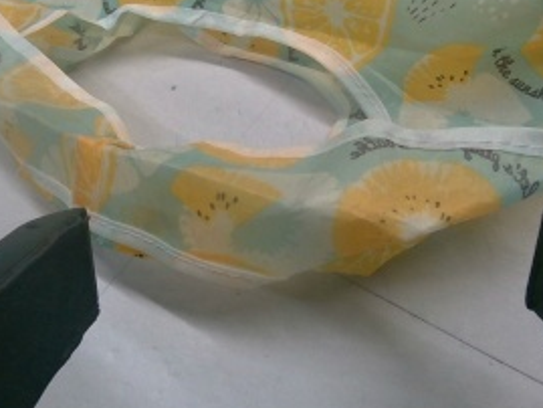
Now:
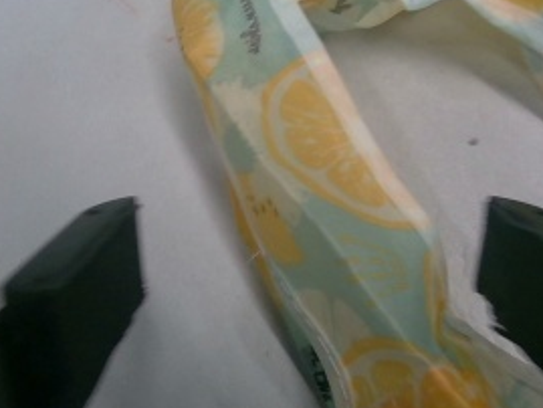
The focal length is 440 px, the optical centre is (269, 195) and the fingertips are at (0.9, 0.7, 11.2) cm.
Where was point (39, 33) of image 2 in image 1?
out of view
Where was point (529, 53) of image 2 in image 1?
[183, 28]
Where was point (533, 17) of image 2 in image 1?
[174, 8]
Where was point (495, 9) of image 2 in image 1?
[153, 11]
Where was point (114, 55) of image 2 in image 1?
out of view
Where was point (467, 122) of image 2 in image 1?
[169, 79]
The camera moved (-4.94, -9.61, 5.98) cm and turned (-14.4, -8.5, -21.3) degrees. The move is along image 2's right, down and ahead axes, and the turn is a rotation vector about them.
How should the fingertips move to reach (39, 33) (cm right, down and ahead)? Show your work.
In image 1: out of view, so can't triangulate
Estimated depth ≈ 17.7 cm
Right of the camera ≈ -9.4 cm
Down from the camera ≈ -6.6 cm
Offset = (right, down, depth) - fingertips = (-9.4, -6.6, 17.7) - (0.9, 0.7, 11.2) = (-10.3, -7.3, 6.5) cm
Between the fingers? no
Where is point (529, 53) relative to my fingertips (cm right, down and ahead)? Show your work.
In image 1: (183, 28)
Lens distortion: small
Corrected for the turn = (183, 28) rotated by (14.4, 8.5, 21.3) degrees = (338, -122)
Shift in x = 338 - 529 = -191 px
Pixels from centre = 338 - 269 = 69 px
Depth = (focal length * move right - pixels from centre * move ahead) / shift = (440 * (-4.94) - 69 * 5.98) / (-191) = (-2173.6 - 412.62) / (-191) = -2586.22 / (-191) = 13.5 cm
Right of the camera = (x - centre x) * depth / focal length = (529 - 269) * 13.5 / 440 = 8.0 cm
Down from the camera = (y - centre y) * depth / focal length = (53 - 195) * 13.5 / 440 = -4.4 cm
Offset = (right, down, depth) - fingertips = (8.0, -4.4, 13.5) - (0.9, 0.7, 11.2) = (7.1, -5.1, 2.3) cm
Between the fingers? no
